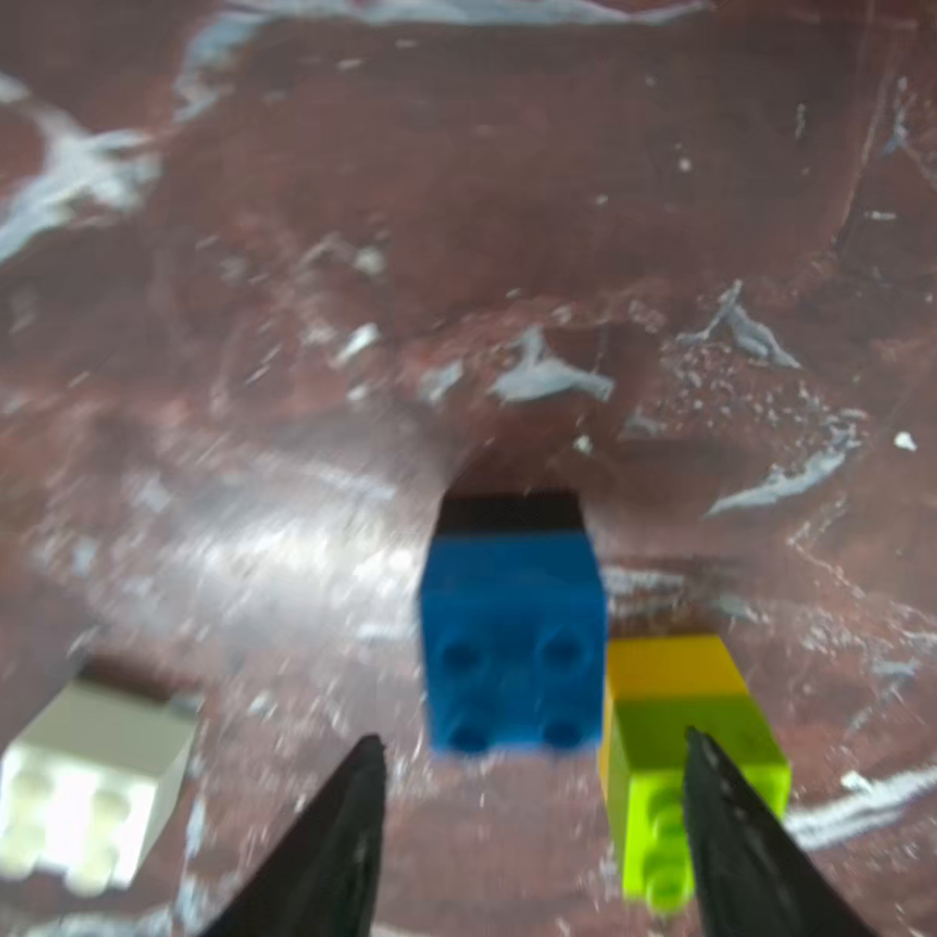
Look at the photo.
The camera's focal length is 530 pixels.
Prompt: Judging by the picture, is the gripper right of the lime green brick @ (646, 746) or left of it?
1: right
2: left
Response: 2: left

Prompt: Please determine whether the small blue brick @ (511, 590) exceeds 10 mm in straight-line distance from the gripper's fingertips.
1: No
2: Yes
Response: 2: Yes

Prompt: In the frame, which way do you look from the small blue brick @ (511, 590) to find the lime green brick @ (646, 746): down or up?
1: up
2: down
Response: 2: down

